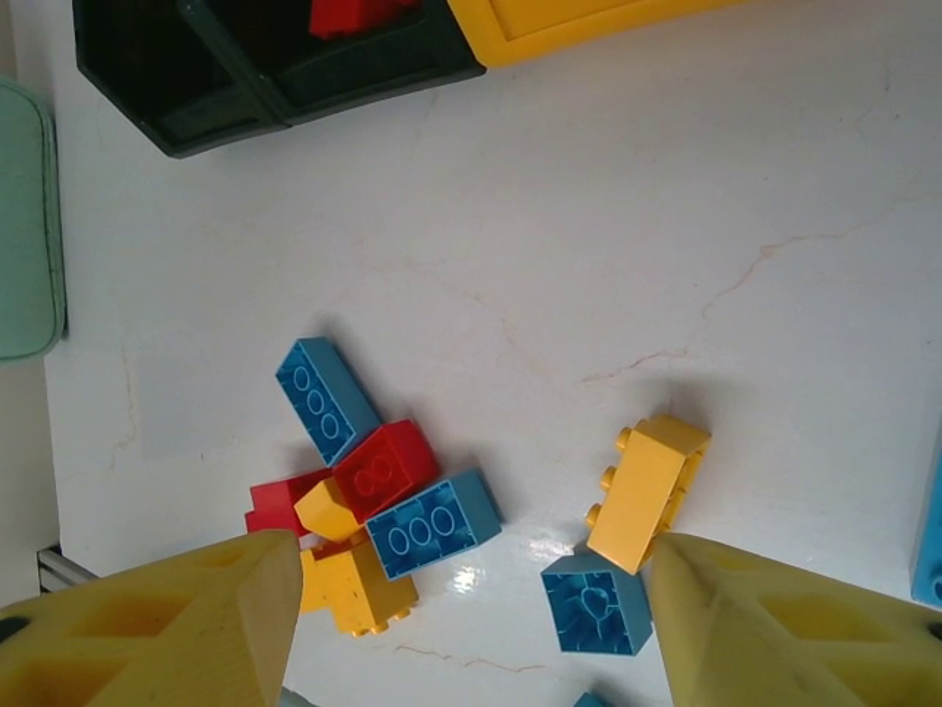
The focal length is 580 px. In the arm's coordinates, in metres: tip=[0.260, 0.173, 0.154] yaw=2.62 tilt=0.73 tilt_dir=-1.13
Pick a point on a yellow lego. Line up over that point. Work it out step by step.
Yellow lego: at (663, 452)
Going straight down, the gripper lands at: (693, 432)
Error right in the image: about -0.006 m
Error up in the image: about -0.005 m
Image right, in the arm's axes = (cos(yaw), sin(yaw)) = (cos(2.62), sin(2.62)) = (-0.867, 0.498)
Image up, in the arm's axes = (-sin(yaw), cos(yaw)) = (-0.498, -0.867)
Move = error right * image right + error up * image up = -0.006 * (-0.867, 0.498) + (-0.005) * (-0.498, -0.867) = (0.008, 0.001) m
Target = tip + move = (0.260, 0.173) + (0.008, 0.001) = (0.268, 0.174) m
Length of the move = sqrt(0.008^2 + 0.001^2) = 0.008 m
Lined up before the move (within 0.02 m)? 0.008 < 0.02, so yes
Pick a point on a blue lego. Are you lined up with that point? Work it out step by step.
Blue lego: at (599, 607)
Going straight down, the gripper lands at: (693, 432)
Error right in the image: about -0.035 m
Error up in the image: about -0.074 m
Image right, in the arm's axes = (cos(yaw), sin(yaw)) = (cos(2.62), sin(2.62)) = (-0.867, 0.498)
Image up, in the arm's axes = (-sin(yaw), cos(yaw)) = (-0.498, -0.867)
Move = error right * image right + error up * image up = -0.035 * (-0.867, 0.498) + (-0.074) * (-0.498, -0.867) = (0.067, 0.047) m
Target = tip + move = (0.260, 0.173) + (0.067, 0.047) = (0.327, 0.220) m
Length of the move = sqrt(0.067^2 + 0.047^2) = 0.082 m
Lined up (within 0.02 m)? 0.082 >= 0.02, so no
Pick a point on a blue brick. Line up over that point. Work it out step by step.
Blue brick: at (321, 389)
Going straight down, the gripper lands at: (693, 432)
Error right in the image: about -0.190 m
Error up in the image: about -0.002 m
Image right, in the arm's axes = (cos(yaw), sin(yaw)) = (cos(2.62), sin(2.62)) = (-0.867, 0.498)
Image up, in the arm's axes = (-sin(yaw), cos(yaw)) = (-0.498, -0.867)
Move = error right * image right + error up * image up = -0.190 * (-0.867, 0.498) + (-0.002) * (-0.498, -0.867) = (0.166, -0.093) m
Target = tip + move = (0.260, 0.173) + (0.166, -0.093) = (0.426, 0.080) m
Length of the move = sqrt(0.166^2 + (-0.093)^2) = 0.190 m
Lined up before the move (within 0.02 m)? 0.190 >= 0.02, so no
